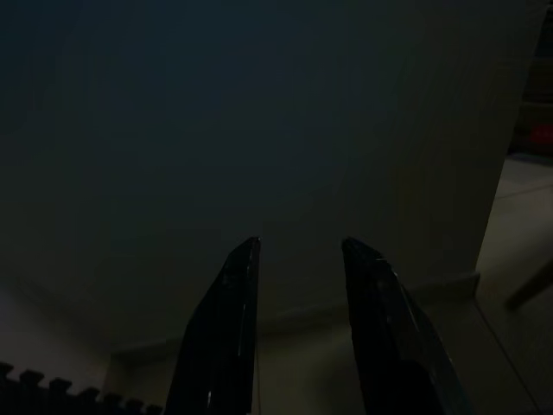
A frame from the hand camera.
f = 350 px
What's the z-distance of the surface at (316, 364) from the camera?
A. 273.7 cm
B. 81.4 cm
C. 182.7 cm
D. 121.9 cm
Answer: B. 81.4 cm
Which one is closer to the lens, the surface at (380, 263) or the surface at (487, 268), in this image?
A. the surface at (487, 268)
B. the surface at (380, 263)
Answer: B. the surface at (380, 263)
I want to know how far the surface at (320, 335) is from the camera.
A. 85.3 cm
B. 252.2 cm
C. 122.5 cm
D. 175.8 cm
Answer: A. 85.3 cm
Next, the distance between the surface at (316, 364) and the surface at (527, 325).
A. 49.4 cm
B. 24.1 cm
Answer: A. 49.4 cm
